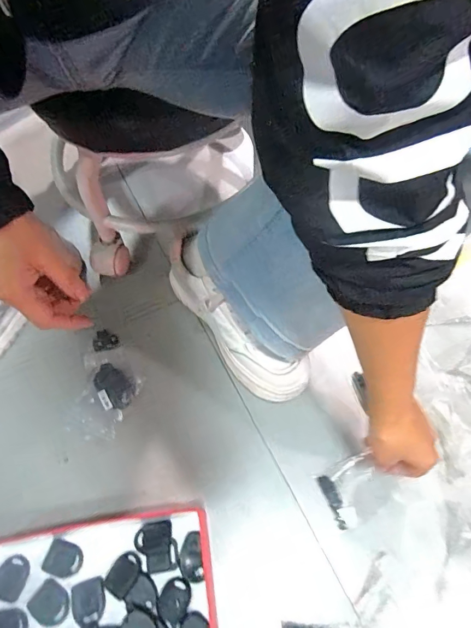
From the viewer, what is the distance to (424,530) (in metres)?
0.431

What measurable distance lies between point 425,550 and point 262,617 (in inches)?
7.19

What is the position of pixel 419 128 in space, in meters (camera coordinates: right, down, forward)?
(0.080, -0.081, 0.176)

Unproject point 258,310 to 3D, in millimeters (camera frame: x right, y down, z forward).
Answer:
(24, -3, 418)

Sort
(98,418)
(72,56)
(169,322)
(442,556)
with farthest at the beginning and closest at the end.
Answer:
1. (169,322)
2. (98,418)
3. (442,556)
4. (72,56)

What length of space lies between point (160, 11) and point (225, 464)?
44.4 centimetres

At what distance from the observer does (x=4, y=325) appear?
1.718ft

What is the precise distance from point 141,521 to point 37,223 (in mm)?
324

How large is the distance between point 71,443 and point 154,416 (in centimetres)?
10.2

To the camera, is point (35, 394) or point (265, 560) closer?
point (265, 560)

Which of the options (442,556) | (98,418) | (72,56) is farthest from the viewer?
(98,418)

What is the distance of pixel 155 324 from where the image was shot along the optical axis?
0.554m

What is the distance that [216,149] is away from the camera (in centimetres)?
71.5

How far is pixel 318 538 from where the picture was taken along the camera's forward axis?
433mm

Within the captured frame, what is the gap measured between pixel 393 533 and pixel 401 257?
1.153 ft

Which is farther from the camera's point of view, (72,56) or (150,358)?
(150,358)

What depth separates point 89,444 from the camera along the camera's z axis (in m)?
0.481

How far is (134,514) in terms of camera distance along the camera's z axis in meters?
0.441

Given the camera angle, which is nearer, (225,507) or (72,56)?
(72,56)

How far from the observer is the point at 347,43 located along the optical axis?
0.147 metres

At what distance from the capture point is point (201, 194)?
666 millimetres

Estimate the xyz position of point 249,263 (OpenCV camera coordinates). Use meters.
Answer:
(0.014, -0.050, 0.398)

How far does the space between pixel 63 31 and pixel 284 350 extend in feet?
1.113
